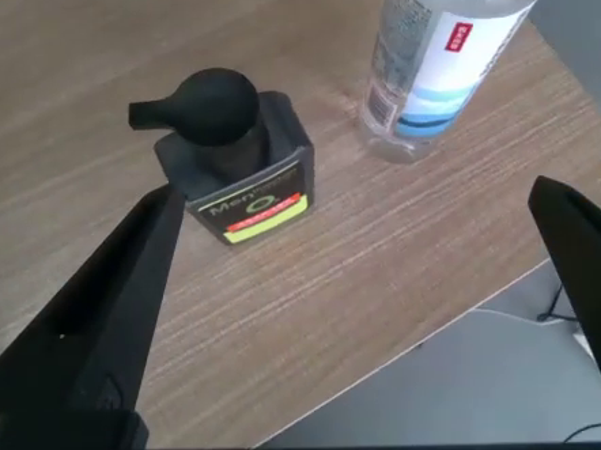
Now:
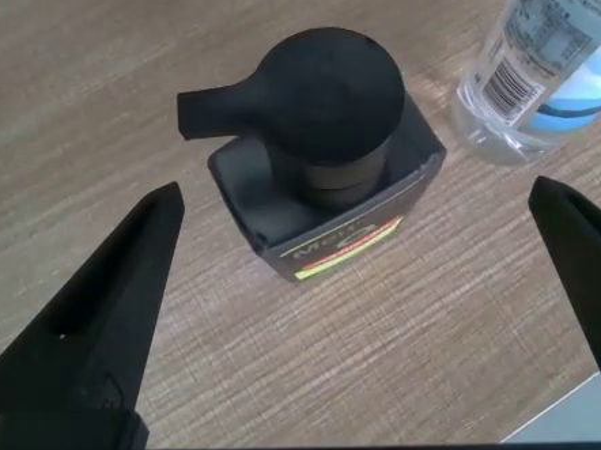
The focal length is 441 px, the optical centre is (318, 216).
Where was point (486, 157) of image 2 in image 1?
[382, 156]
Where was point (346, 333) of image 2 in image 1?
[267, 285]
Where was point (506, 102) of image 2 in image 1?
[380, 115]
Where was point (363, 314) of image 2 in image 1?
[281, 272]
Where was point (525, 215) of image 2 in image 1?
[410, 201]
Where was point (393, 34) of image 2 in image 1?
[318, 60]
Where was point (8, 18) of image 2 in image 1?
[13, 33]
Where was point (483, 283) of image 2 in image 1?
[373, 251]
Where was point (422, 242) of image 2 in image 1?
[329, 219]
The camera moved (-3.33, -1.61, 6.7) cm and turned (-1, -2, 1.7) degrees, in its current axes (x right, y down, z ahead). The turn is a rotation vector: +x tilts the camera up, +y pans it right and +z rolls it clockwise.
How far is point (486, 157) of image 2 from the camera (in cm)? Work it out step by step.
In image 1: (382, 156)
Lens distortion: small
With the camera's turn undone = (382, 156) rotated by (1, 2, -1.7) degrees = (396, 146)
Parallax in x = 396 - 486 = -90 px
Pixels from centre = 396 - 318 = 78 px
Depth = (focal length * move right - pixels from centre * move ahead) / parallax = (441 * (-3.33) - 78 * 6.7) / (-90) = (-1468.53 - 522.6) / (-90) = -1991.13 / (-90) = 22.1 cm
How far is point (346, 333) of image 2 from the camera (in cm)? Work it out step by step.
In image 1: (267, 285)
Lens distortion: small
With the camera's turn undone = (267, 285) rotated by (1, 2, -1.7) degrees = (285, 278)
Parallax in x = 285 - 346 = -61 px
Pixels from centre = 285 - 318 = -33 px
Depth = (focal length * move right - pixels from centre * move ahead) / parallax = (441 * (-3.33) - (-33) * 6.7) / (-61) = (-1468.53 - (-221.1)) / (-61) = -1247.43 / (-61) = 20.4 cm
